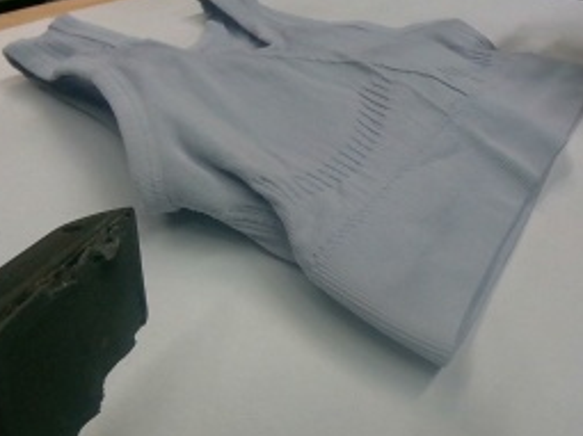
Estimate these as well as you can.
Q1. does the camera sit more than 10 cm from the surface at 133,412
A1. Yes

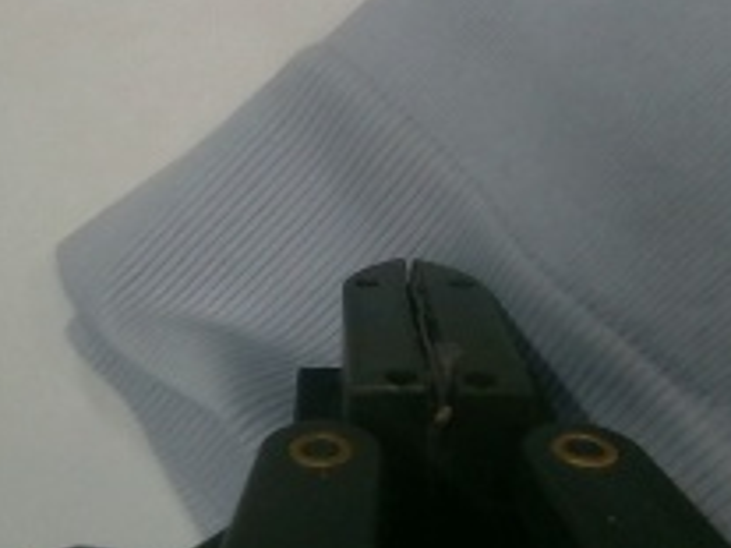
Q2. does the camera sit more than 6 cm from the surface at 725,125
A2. Yes

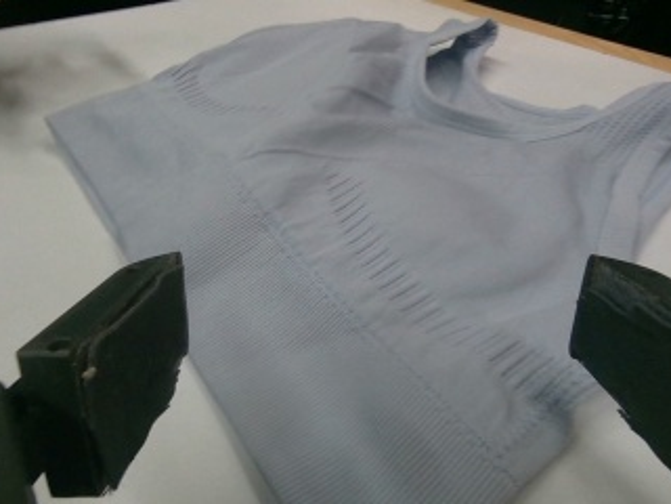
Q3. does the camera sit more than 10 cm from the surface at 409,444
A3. Yes

